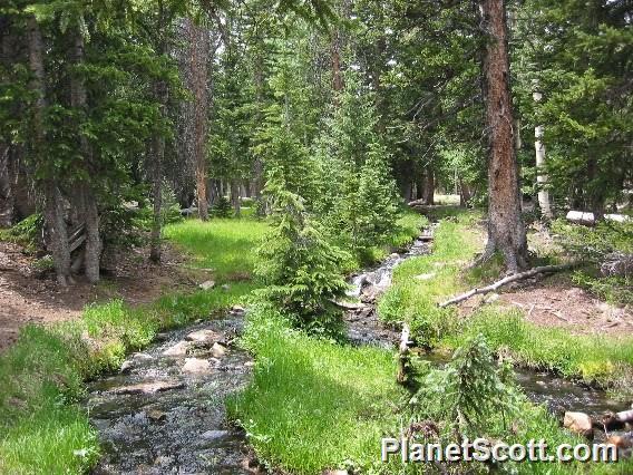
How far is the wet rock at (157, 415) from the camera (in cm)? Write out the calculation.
Edges: (146, 415), (166, 415)
True size ≈ 28.8 cm
Apparent size = 166 − 146 = 20 px
Focal length ≈ 550 px
Distance from the camera = focal length × true size / apparent size = 550 × 28.8 / 20 = 792.0 cm
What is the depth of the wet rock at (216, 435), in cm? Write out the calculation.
Edges: (200, 436), (229, 434)
True size ≈ 39.2 cm
Apparent size = √((229 − 200)² + (436 − 434)²) = 29 px
Distance from the camera = focal length × true size / apparent size = 550 × 39.2 / 29 = 743.4 cm
